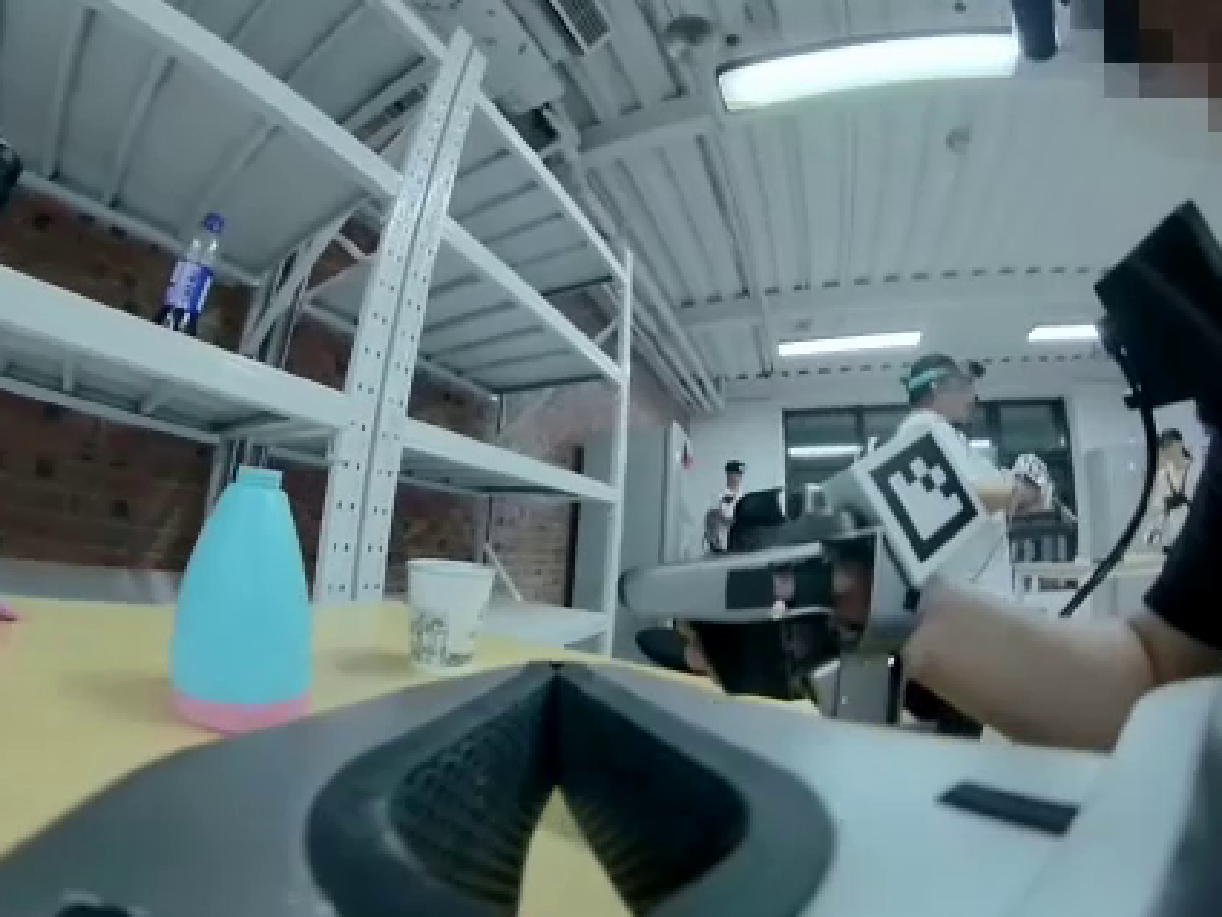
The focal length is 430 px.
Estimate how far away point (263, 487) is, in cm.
21.3
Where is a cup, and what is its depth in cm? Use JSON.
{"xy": [452, 590], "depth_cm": 34.1}
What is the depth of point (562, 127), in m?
1.66
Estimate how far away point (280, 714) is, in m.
0.20
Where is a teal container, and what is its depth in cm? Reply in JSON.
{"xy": [240, 616], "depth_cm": 19.0}
